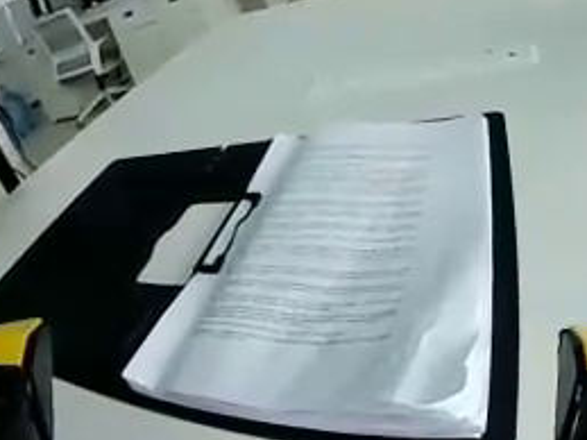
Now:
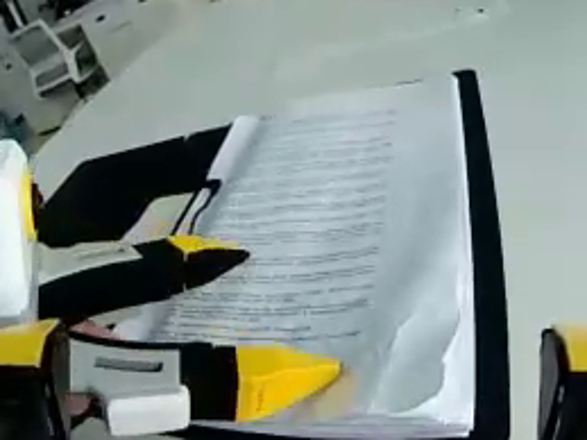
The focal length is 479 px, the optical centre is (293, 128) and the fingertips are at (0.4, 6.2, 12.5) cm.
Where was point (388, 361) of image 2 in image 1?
[414, 360]
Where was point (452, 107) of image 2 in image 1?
[481, 145]
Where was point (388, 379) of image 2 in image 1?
[414, 376]
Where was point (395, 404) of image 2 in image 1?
[419, 398]
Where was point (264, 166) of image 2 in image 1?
[303, 185]
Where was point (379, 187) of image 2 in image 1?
[413, 214]
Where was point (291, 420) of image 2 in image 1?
[321, 410]
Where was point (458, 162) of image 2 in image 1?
[485, 194]
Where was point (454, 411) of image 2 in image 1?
[473, 408]
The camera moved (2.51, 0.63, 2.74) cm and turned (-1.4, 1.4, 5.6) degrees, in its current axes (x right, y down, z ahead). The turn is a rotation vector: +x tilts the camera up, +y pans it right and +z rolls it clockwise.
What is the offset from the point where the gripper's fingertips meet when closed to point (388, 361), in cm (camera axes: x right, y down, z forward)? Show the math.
In image 1: (414, 360)
Lens distortion: too large to triangulate
Depth ≈ 18.0 cm
Right of the camera ≈ 3.9 cm
Down from the camera ≈ 9.7 cm
Offset = (right, down, depth) − fingertips = (3.9, 9.7, 18.0) − (0.4, 6.2, 12.5) = (3.5, 3.5, 5.5) cm
Would closing now pinch that exact spot? no
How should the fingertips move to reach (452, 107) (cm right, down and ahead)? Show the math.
In image 1: (481, 145)
Lens distortion: too large to triangulate
Depth ≈ 35.1 cm
Right of the camera ≈ 12.0 cm
Down from the camera ≈ -1.6 cm
Offset = (right, down, depth) − fingertips = (12.0, -1.6, 35.1) − (0.4, 6.2, 12.5) = (11.6, -7.8, 22.6) cm
Would closing now pinch that exact spot? no
